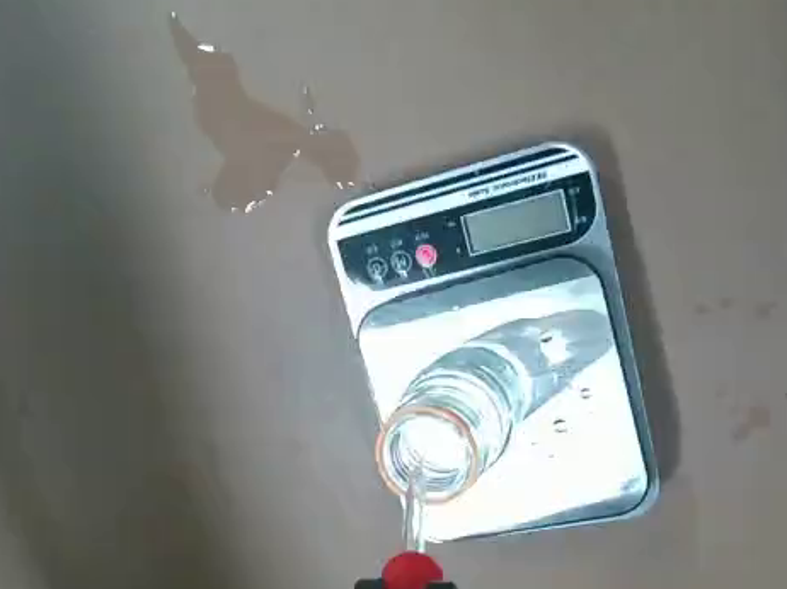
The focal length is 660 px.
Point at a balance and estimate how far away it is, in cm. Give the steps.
Position in the image: (479, 281)
Edges: (454, 171), (534, 528)
Apparent span = sqrt((534 - 454)^2 + (528 - 171)^2) = 366 px
Physical span ≈ 20.0 cm
Distance = focal length * physical span / apparent span = 660 * 20.0 / 366 = 36.1 cm
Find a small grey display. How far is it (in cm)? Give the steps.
Position in the image: (532, 218)
Edges: (465, 235), (566, 210)
Apparent span = sqrt((566 - 465)^2 + (235 - 210)^2) = 104 px
Physical span ≈ 5.3 cm
Distance = focal length * physical span / apparent span = 660 * 5.3 / 104 = 33.6 cm
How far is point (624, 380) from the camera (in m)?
0.335
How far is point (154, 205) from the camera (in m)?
0.410
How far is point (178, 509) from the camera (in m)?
0.464
